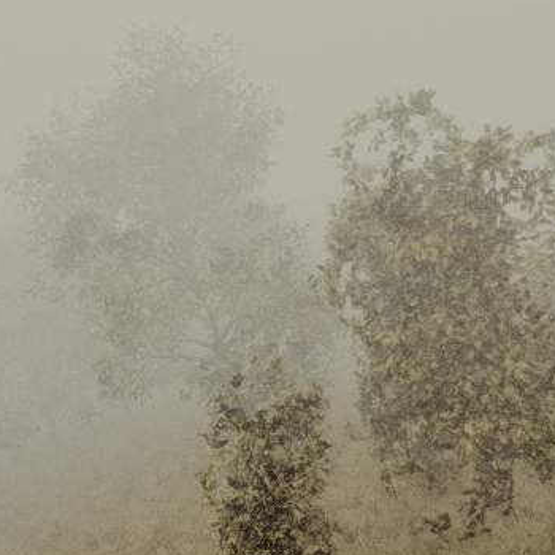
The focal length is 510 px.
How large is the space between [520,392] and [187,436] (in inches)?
718

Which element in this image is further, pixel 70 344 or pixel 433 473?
pixel 70 344

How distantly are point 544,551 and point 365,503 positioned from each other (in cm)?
419

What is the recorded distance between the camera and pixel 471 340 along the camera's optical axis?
26.8 ft

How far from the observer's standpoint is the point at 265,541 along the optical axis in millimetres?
5690

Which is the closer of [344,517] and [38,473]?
[344,517]

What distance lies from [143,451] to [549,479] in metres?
20.0

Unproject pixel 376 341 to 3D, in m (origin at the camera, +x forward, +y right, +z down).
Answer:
(9.62, 1.73, 1.14)

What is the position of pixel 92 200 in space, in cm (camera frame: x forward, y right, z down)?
(1794, -690, -285)

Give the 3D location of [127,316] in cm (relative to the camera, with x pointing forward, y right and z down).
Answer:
(1849, -567, 143)

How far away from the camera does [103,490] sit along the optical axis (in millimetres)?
19441

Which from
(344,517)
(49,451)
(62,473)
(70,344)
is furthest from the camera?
(70,344)

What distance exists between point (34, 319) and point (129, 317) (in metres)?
17.3

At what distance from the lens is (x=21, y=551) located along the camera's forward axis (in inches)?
580

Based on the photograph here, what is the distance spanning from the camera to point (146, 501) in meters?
16.5

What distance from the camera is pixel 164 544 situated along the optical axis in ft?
41.7

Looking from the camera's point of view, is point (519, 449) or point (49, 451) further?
point (49, 451)

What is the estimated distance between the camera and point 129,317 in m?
17.4

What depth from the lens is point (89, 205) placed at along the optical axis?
17.9 meters

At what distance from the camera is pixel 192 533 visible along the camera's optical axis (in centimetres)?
1328

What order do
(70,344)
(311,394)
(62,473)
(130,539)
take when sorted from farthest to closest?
(70,344), (62,473), (130,539), (311,394)

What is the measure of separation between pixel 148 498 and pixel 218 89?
15.8 meters
